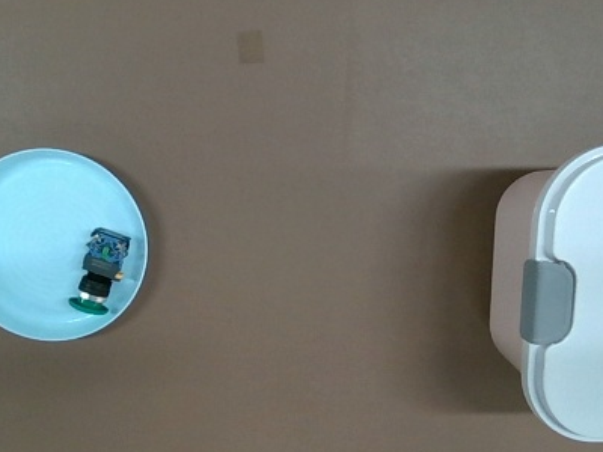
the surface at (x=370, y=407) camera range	61.0 centimeters.
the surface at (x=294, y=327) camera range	59.2 centimeters.
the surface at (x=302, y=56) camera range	56.2 centimeters.
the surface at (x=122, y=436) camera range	58.6 centimeters.
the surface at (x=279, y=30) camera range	55.8 centimeters.
